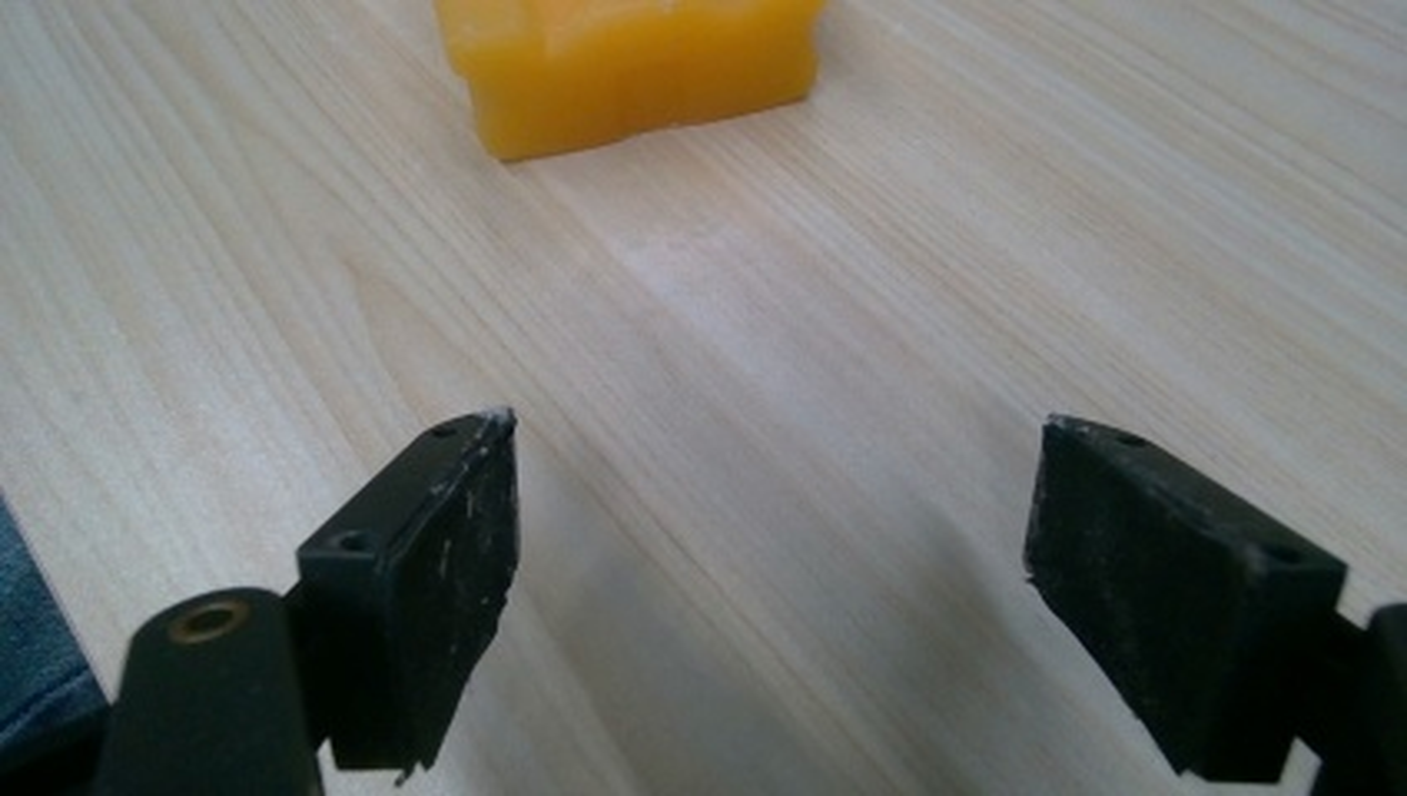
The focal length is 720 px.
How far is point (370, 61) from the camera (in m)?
0.162
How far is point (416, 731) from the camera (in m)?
0.067
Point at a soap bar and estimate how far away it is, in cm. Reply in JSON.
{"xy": [589, 74], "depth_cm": 13.2}
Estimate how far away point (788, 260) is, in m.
0.140
